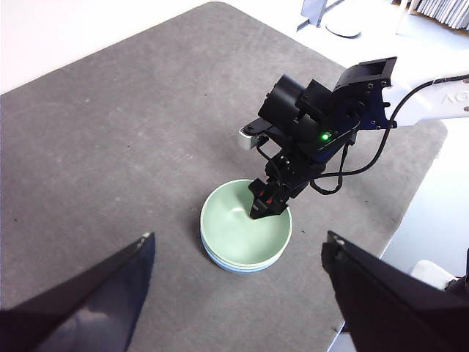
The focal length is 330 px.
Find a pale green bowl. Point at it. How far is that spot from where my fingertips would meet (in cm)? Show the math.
Where the fingertips would meet: pixel (239, 243), depth ≈ 13.3 cm
Pale green bowl: pixel (245, 242), depth ≈ 54.4 cm
Ahead = object depth − fingertip depth = 54.4 − 13.3 = 41.1 cm
Right of the fingertips ≈ 0.8 cm
Down from the fingertips ≈ 8.1 cm
Straight-line distance = √(ahead² + right² + down²) = √(41.1² + 0.8² + 8.1²) = 41.9 cm
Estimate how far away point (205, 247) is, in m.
0.503
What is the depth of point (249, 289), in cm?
51.9
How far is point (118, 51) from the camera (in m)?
0.840
